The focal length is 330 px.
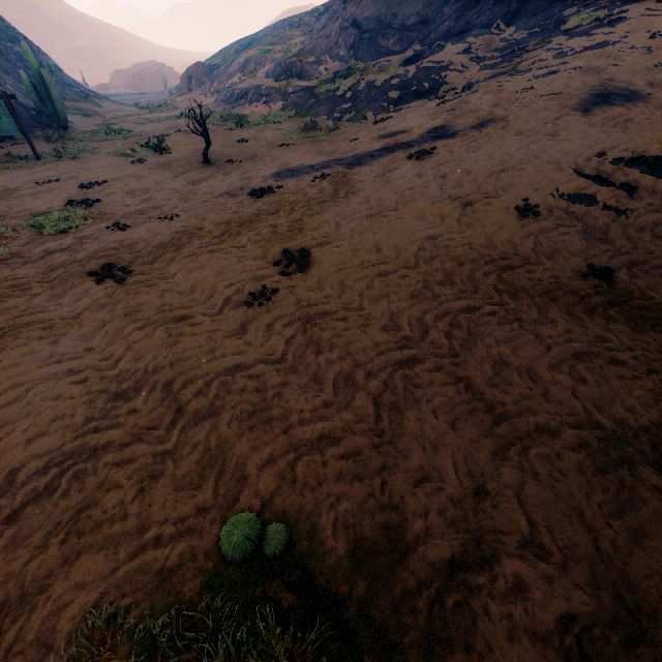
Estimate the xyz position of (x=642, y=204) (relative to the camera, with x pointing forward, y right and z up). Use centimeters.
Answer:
(605, 570, 231)

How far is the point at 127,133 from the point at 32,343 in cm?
1873

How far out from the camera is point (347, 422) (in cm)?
314

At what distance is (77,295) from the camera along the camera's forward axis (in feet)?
16.7

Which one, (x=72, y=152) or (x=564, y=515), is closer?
(x=564, y=515)

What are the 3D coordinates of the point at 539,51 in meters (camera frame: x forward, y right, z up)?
(11.95, 7.53, 10.10)

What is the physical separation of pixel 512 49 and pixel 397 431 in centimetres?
1770

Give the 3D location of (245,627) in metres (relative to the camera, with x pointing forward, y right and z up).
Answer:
(2.01, -0.52, -1.80)

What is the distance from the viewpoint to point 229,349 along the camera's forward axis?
4.03 m

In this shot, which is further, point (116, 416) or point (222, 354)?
point (222, 354)

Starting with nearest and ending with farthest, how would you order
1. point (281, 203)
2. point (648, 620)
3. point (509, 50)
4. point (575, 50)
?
point (648, 620) < point (281, 203) < point (575, 50) < point (509, 50)

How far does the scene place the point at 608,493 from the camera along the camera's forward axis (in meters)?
2.55

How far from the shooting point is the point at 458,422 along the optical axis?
10.2 feet

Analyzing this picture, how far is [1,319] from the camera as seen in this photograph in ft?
15.2

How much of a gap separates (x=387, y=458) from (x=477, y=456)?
77 cm

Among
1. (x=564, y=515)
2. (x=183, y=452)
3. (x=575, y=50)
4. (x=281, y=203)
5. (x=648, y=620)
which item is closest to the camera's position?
(x=648, y=620)

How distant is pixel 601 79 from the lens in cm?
888

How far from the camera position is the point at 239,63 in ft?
112

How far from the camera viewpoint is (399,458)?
2.83m

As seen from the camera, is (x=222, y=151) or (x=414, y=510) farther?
(x=222, y=151)

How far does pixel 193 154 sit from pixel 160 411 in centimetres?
1320

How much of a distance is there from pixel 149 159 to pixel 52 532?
13960mm

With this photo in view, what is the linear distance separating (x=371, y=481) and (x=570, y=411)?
206cm
